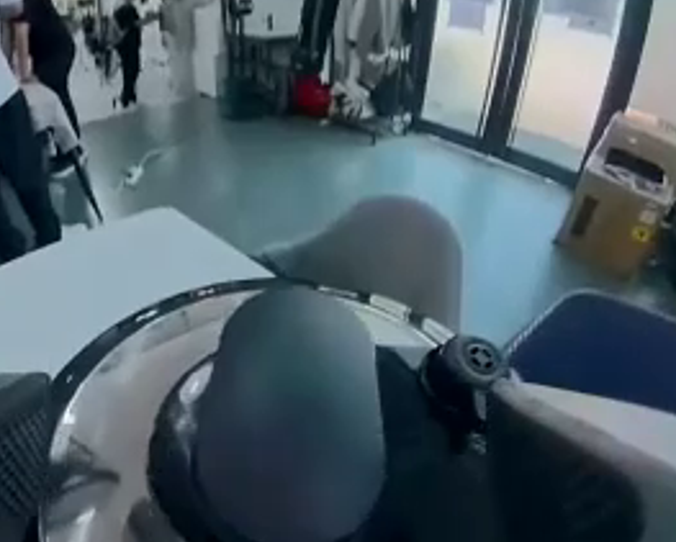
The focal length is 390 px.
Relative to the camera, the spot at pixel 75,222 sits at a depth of 209 centimetres.
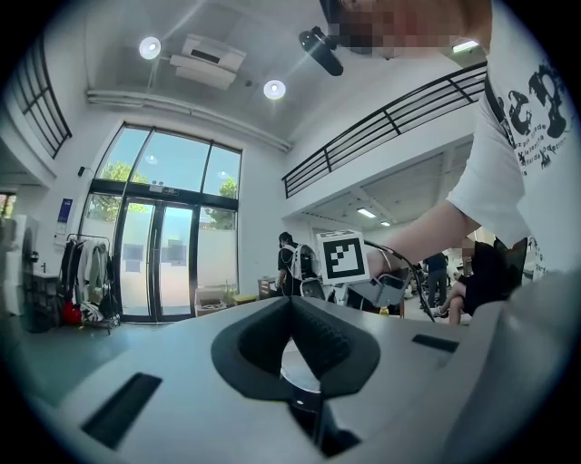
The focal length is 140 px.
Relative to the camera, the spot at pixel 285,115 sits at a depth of 425 centimetres.
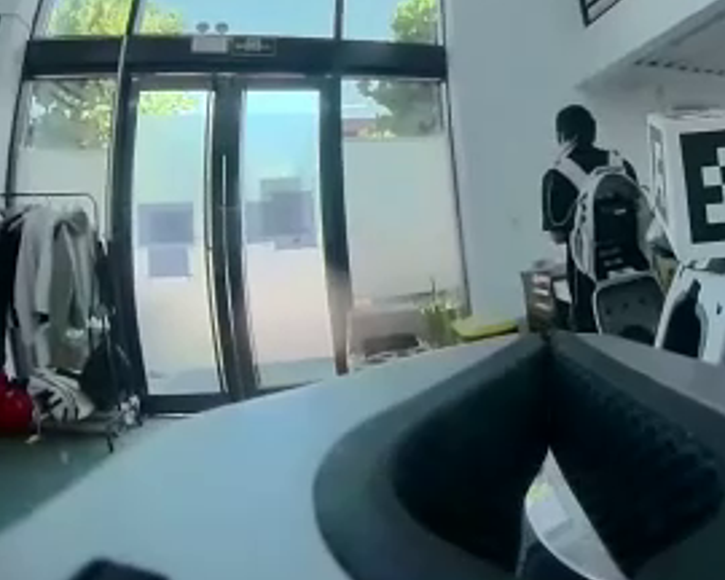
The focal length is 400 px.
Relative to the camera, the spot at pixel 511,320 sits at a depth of 335 centimetres.
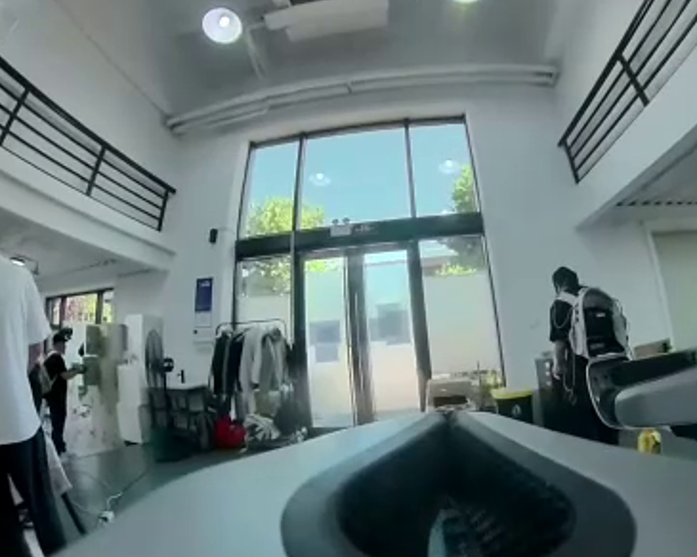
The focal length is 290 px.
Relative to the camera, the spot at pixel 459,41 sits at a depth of 416 centimetres.
